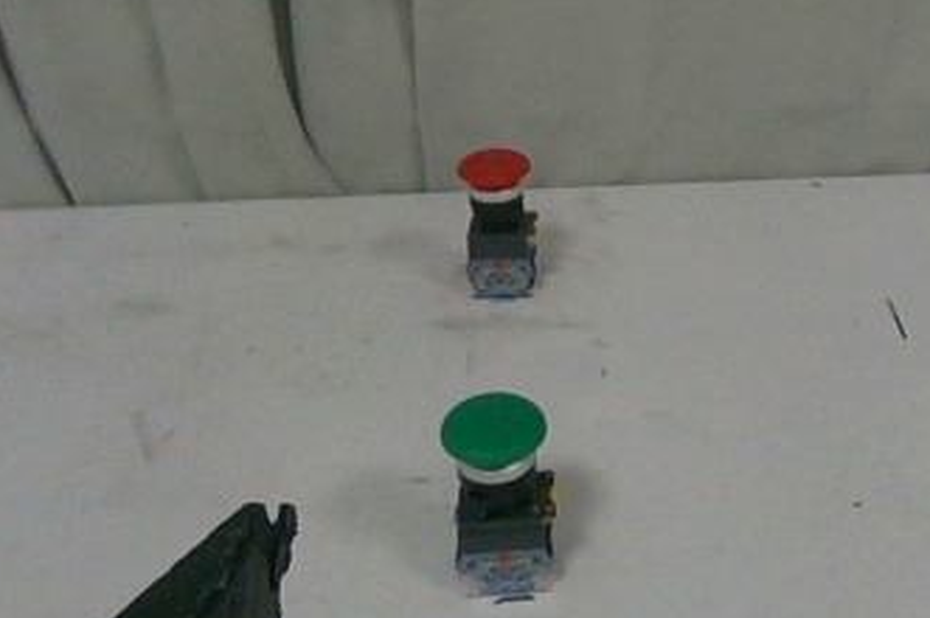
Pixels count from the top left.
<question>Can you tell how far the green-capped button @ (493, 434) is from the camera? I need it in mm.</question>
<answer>394</answer>
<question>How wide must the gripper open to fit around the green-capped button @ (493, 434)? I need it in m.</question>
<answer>0.037</answer>
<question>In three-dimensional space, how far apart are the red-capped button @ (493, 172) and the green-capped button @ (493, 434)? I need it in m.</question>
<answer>0.214</answer>
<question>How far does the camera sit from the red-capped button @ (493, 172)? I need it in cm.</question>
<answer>57.9</answer>
